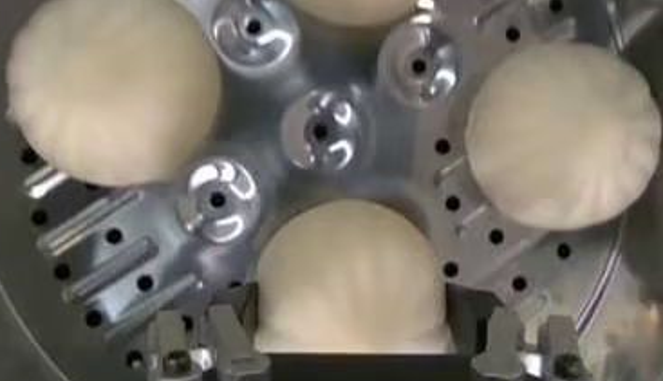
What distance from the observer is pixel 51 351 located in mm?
233

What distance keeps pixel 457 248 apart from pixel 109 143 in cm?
14.7

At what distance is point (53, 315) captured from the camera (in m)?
0.237

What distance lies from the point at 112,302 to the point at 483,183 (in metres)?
0.159

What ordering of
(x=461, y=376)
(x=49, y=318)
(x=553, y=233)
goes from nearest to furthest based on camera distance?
(x=461, y=376) → (x=49, y=318) → (x=553, y=233)

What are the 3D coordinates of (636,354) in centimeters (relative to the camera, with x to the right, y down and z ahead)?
(10.8, 5.8, 21.3)

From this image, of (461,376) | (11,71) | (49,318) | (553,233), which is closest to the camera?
(461,376)

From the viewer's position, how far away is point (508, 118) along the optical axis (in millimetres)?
224

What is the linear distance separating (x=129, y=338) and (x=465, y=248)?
0.474ft

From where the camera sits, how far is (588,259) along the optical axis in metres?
0.259

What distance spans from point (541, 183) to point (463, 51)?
0.069 meters

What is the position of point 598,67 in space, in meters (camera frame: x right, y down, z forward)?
(0.099, -0.046, 0.218)

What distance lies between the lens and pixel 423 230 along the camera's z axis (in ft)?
0.833

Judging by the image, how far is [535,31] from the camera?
0.842ft

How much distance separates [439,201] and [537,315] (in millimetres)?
65

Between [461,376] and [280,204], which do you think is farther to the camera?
[280,204]

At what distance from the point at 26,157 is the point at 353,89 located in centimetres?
13.7

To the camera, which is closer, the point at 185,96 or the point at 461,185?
the point at 185,96

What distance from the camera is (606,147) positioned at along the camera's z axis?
0.210 metres

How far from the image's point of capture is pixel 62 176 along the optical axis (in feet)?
0.782

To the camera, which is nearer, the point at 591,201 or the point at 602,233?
the point at 591,201

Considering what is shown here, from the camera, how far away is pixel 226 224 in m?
0.246

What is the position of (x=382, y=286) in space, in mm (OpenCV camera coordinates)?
(19, 36, 225)
